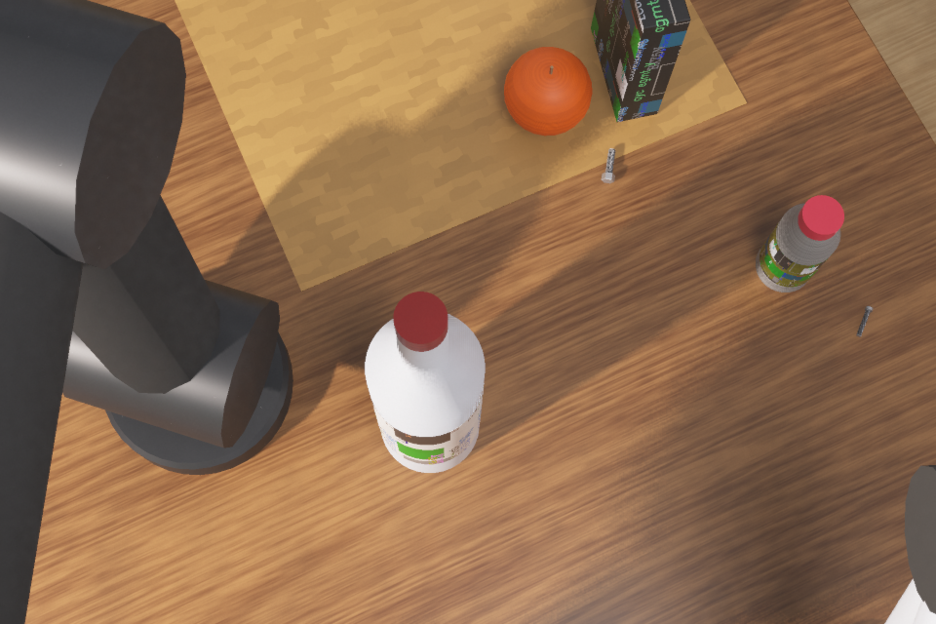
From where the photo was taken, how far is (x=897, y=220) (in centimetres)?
105.2

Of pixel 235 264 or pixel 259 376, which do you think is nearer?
pixel 259 376

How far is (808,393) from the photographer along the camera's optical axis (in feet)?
3.318

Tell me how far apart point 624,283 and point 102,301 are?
47.7 cm

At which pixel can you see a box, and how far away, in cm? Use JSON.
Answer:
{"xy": [638, 51], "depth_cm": 95.1}

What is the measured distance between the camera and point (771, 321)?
1.027 metres

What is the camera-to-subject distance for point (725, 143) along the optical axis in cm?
106.9

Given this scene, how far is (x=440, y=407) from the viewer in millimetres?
799

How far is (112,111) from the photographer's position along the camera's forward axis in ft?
1.691

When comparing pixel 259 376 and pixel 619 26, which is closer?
pixel 259 376

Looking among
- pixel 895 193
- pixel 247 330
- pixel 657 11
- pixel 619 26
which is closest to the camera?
pixel 247 330

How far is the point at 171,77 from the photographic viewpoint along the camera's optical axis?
1.864 feet

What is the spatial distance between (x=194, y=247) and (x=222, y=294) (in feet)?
0.581

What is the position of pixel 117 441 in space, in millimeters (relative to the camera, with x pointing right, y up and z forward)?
(-268, -99, 995)

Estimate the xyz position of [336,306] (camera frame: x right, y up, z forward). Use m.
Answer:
(-0.103, 0.004, 1.027)

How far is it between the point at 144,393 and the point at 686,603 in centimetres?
42.4

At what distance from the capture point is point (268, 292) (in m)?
1.029

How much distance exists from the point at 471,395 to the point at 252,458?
9.99 inches
